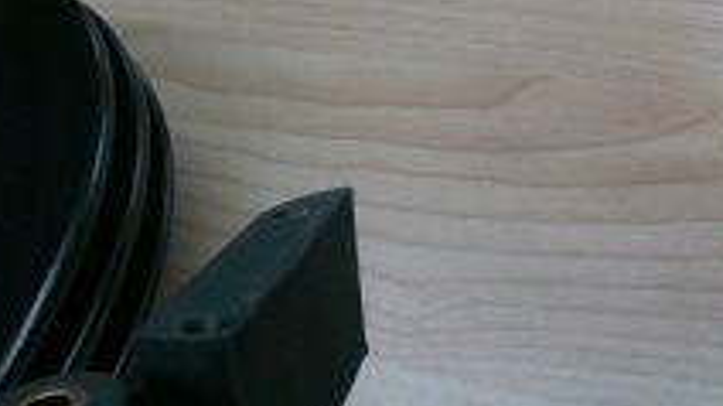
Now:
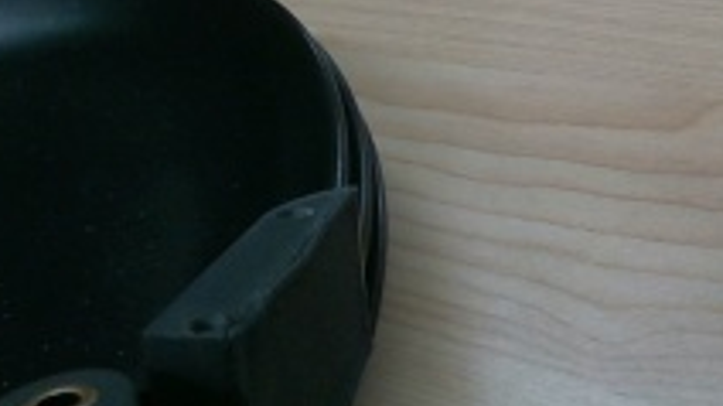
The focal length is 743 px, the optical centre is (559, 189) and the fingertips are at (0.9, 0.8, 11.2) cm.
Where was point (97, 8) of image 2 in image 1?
out of view
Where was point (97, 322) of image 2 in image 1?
out of view
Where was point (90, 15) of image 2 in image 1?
out of view
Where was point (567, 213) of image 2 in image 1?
[376, 193]
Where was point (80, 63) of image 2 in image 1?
out of view
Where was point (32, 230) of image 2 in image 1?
out of view
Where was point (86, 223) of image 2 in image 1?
out of view
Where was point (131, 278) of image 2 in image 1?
out of view
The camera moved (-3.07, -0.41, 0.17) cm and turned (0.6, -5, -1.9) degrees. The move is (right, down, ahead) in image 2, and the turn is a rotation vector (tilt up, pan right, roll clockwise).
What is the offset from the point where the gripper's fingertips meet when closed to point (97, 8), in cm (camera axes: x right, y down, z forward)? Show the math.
Same point in image 1: out of view, so can't triangulate
Estimated depth ≈ 21.4 cm
Right of the camera ≈ -13.5 cm
Down from the camera ≈ -5.3 cm
From the fingertips = (right, down, depth) − fingertips = (-13.5, -5.3, 21.4) − (0.9, 0.8, 11.2) = (-14.4, -6.1, 10.2) cm
Between the fingers? no
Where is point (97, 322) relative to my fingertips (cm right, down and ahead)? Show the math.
Same point in image 1: out of view, so can't triangulate
Estimated depth ≈ 17.8 cm
Right of the camera = (x − centre x) × depth ÷ focal length = (97 − 559) × 17.8 ÷ 743 = -11.1 cm
Down from the camera = (y − centre y) × depth ÷ focal length = (322 − 189) × 17.8 ÷ 743 = 3.2 cm
From the fingertips = (right, down, depth) − fingertips = (-11.1, 3.2, 17.8) − (0.9, 0.8, 11.2) = (-12.0, 2.4, 6.6) cm
Between the fingers? no
